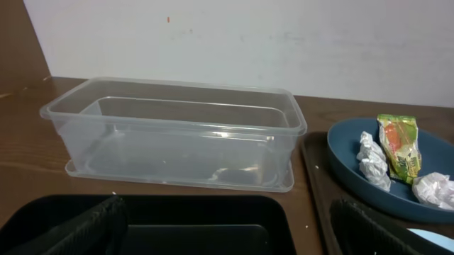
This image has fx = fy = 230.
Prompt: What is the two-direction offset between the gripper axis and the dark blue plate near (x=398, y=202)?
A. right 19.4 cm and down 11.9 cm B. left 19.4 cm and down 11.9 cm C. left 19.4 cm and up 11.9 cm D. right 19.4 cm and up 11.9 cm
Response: A

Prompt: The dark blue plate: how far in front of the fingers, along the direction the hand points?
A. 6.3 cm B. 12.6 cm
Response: B

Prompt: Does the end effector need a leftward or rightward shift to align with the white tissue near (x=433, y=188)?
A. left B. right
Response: B

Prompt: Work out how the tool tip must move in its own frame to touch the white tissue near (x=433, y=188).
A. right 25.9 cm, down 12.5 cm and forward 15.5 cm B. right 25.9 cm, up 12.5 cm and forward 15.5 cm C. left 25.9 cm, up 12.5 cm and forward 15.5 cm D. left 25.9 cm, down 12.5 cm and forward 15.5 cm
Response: A

